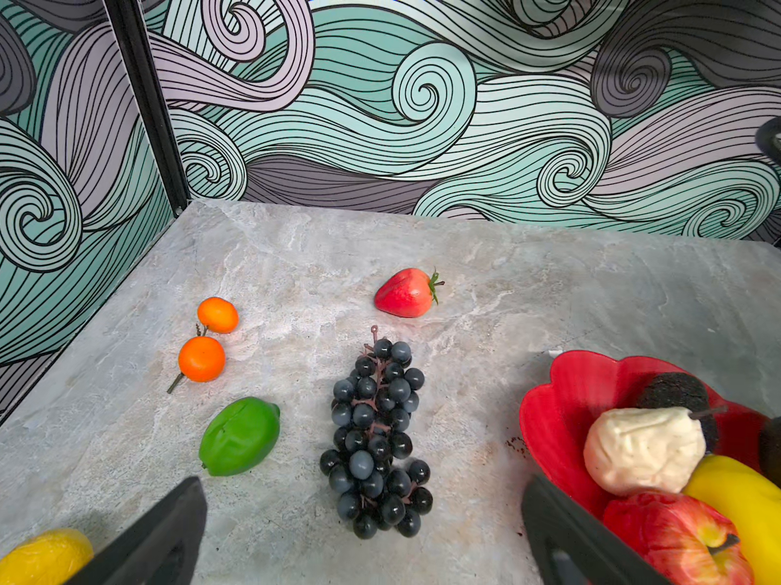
distant one of the dark fruit at <421, 498>, the red fruit bowl at <596, 384>	red fruit bowl
the strawberry at <404, 297> est. width (metres)	0.071
further back: the strawberry at <404, 297> or the small yellow fruit at <50, 557>	strawberry
